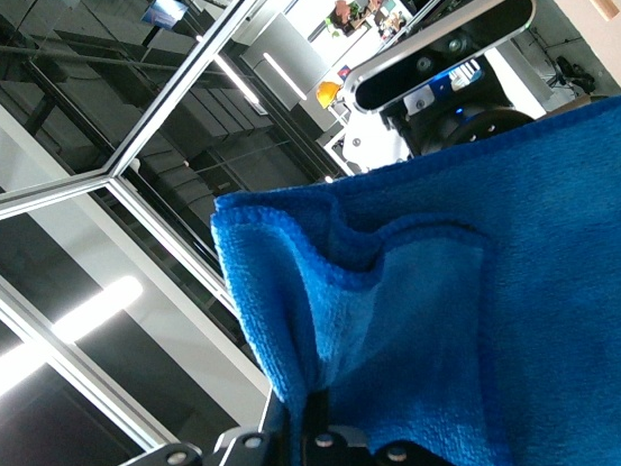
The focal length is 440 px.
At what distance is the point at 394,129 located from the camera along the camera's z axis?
26.0 centimetres

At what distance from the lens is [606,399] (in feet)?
0.48

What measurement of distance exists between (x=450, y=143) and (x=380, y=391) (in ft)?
0.44

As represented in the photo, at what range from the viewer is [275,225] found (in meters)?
0.13

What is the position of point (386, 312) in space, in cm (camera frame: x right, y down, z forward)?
(2.6, 2.7, 14.3)

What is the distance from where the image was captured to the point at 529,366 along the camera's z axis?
14.8 cm

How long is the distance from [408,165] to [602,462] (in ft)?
0.41

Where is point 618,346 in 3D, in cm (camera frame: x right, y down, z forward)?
(10.9, 4.0, 14.7)

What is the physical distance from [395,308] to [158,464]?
83mm

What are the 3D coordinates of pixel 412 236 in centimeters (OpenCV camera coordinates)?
(3.3, 0.1, 13.8)

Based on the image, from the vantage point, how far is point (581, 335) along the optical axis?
0.484 feet

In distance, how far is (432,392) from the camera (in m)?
0.14

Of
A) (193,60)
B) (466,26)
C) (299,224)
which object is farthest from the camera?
(193,60)

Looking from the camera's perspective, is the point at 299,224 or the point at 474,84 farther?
the point at 474,84

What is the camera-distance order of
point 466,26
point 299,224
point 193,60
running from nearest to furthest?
1. point 299,224
2. point 466,26
3. point 193,60

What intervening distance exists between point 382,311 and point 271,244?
4.4 centimetres

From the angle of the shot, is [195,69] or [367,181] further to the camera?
[195,69]

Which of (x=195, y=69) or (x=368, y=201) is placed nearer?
(x=368, y=201)

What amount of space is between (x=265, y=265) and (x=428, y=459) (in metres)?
0.07

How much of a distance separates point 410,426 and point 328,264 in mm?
65

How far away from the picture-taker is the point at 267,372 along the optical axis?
0.13 metres

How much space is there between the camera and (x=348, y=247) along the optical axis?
0.13 metres

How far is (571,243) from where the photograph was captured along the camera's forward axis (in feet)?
0.48
